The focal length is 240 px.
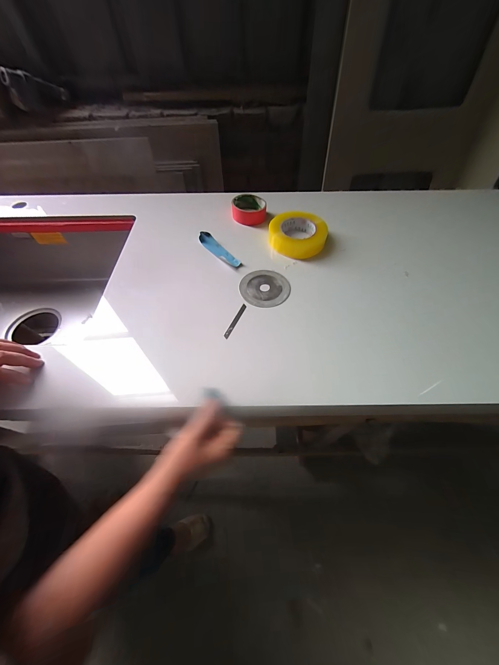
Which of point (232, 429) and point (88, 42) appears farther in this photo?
point (88, 42)

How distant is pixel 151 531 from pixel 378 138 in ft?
6.652

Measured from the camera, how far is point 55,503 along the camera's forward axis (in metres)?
0.458

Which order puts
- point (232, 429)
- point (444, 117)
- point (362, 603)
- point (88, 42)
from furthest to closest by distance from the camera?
point (444, 117) → point (88, 42) → point (362, 603) → point (232, 429)

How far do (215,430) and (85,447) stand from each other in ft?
2.628

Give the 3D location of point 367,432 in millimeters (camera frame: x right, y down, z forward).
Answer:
(394, 336, 818)

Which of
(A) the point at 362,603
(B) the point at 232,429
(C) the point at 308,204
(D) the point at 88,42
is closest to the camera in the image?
(B) the point at 232,429

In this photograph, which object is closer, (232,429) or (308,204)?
(232,429)

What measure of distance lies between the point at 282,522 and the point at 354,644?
0.357m

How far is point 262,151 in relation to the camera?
1002 millimetres

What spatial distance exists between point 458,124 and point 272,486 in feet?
6.015

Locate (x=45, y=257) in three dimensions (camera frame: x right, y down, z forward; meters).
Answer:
(-0.615, -0.225, 0.735)

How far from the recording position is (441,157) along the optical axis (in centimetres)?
124.0

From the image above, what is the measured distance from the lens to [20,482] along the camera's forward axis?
1.454 feet

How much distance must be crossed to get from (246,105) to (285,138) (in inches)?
7.18

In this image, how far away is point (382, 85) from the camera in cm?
112.6

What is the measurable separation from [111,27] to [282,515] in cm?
199.6

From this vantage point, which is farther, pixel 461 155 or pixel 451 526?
pixel 461 155

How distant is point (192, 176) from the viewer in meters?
0.954

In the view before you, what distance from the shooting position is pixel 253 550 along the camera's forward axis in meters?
0.943

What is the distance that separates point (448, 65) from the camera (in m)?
1.015

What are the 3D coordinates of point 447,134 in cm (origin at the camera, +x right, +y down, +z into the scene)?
(95.0, -95.3, 117.2)

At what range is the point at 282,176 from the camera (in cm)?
107.9
